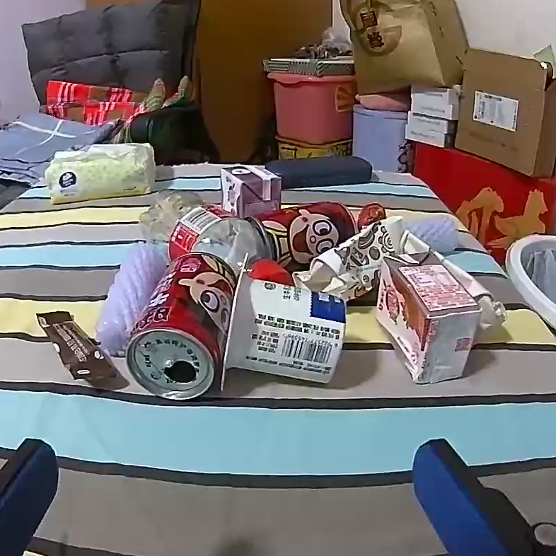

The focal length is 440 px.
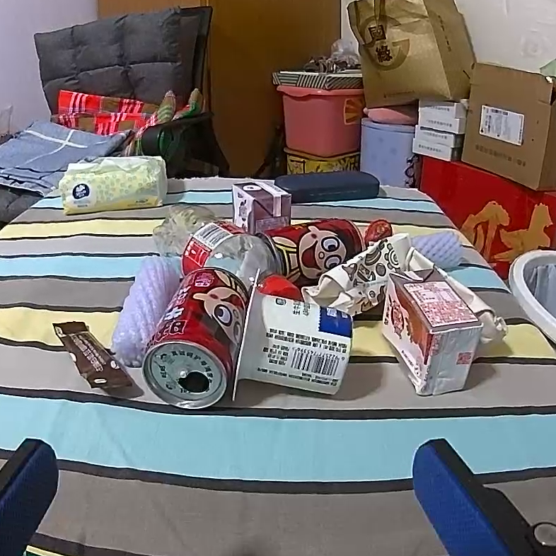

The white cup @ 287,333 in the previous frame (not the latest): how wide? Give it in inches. 2.3
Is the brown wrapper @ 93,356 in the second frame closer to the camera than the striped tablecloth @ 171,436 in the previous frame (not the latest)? No
